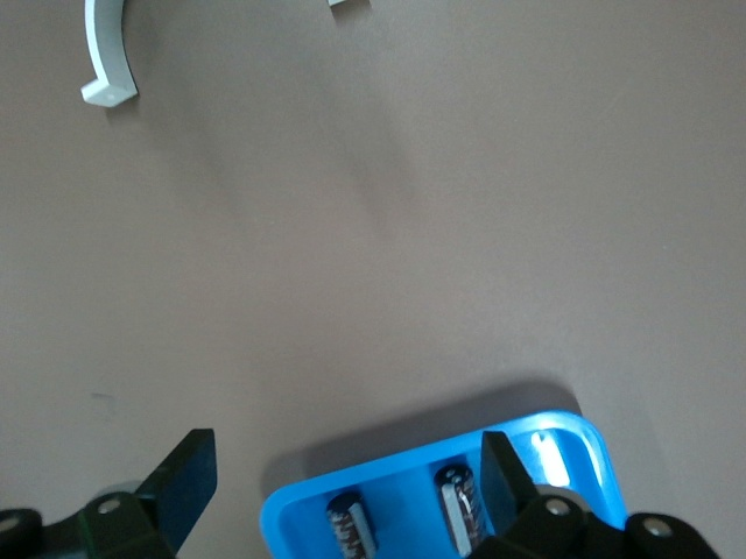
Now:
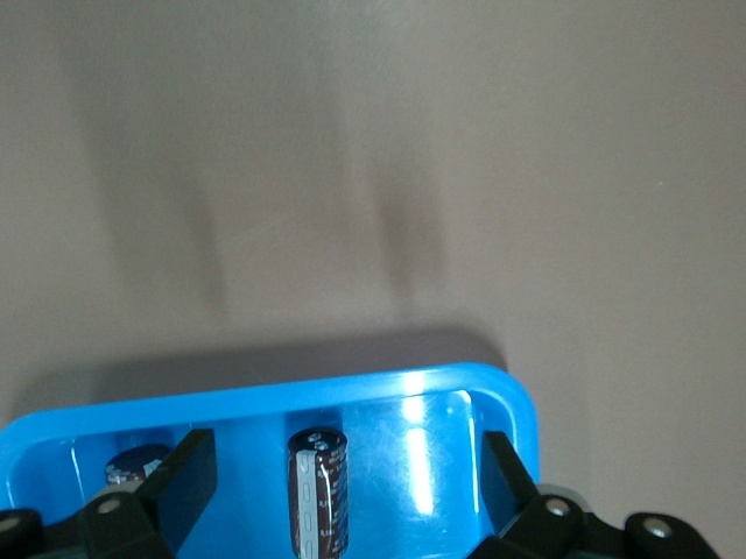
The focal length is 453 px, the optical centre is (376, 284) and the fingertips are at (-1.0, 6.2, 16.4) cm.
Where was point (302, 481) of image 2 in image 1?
[449, 504]
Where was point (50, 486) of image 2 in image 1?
[298, 531]
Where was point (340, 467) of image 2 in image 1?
[473, 491]
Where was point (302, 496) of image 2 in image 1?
[451, 514]
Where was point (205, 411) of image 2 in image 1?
[376, 471]
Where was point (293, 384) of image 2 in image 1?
[429, 447]
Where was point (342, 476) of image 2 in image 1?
[475, 497]
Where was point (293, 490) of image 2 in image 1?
[444, 511]
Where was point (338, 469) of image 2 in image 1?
[471, 493]
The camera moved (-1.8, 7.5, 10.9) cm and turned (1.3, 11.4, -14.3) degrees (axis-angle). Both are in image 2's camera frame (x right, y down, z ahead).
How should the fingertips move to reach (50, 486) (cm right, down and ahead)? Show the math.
Same point in image 1: (298, 531)
Lens distortion: small
Corrected for the turn = (298, 531) rotated by (-1.3, -11.4, 14.3) degrees = (133, 522)
Parallax in x = 133 - 50 = 83 px
Pixels from centre = 133 - 376 = -243 px
Depth = (focal length * move right - pixels from centre * move ahead) / parallax = (453 * (-1.8) - (-243) * 10.9) / 83 = (-815.4 - (-2648.7)) / 83 = 1833.3 / 83 = 22.1 cm
Right of the camera: about -16.1 cm
Down from the camera: about 10.0 cm
Offset = (right, down, depth) - fingertips = (-16.1, 10.0, 22.1) - (-1.0, 6.2, 16.4) = (-15.1, 3.8, 5.7) cm
Between the fingers? no
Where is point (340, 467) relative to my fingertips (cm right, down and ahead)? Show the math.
Same point in image 1: (473, 491)
Lens distortion: too large to triangulate
Depth by eye: about 22.2 cm
Right of the camera = (x - centre x) * depth / focal length = (340 - 376) * 22.2 / 453 = -1.8 cm
Down from the camera = (y - centre y) * depth / focal length = (467 - 284) * 22.2 / 453 = 9.0 cm
Offset = (right, down, depth) - fingertips = (-1.8, 9.0, 22.2) - (-1.0, 6.2, 16.4) = (-0.8, 2.8, 5.8) cm
Between the fingers? no
